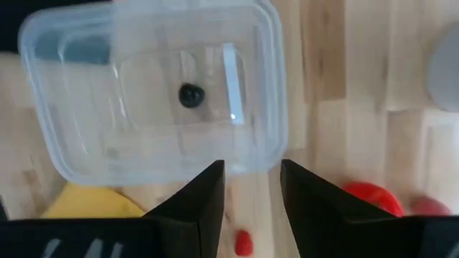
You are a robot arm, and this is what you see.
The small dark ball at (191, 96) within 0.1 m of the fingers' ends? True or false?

False.

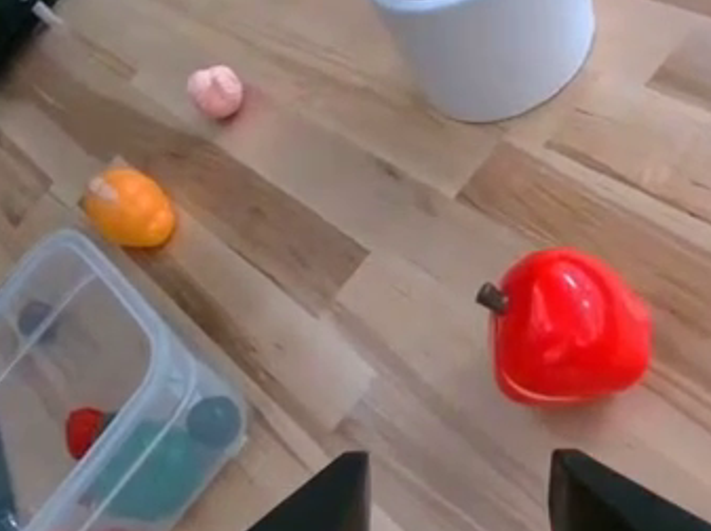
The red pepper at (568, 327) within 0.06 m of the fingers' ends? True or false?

False.

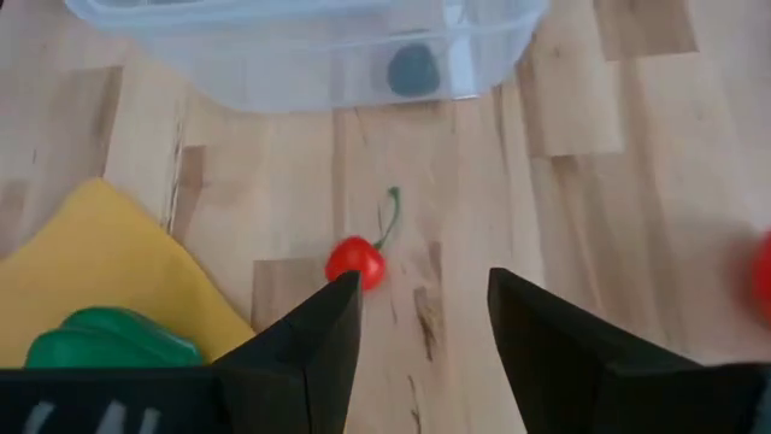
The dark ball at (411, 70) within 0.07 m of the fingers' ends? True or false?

False.

